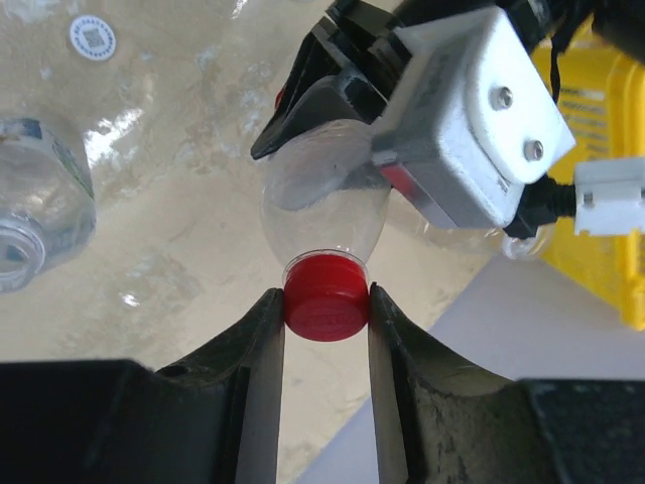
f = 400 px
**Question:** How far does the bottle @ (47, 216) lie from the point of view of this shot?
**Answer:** roughly 18.6 cm

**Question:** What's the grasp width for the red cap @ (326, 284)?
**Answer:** roughly 3.0 cm

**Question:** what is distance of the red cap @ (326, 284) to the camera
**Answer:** roughly 13.8 cm

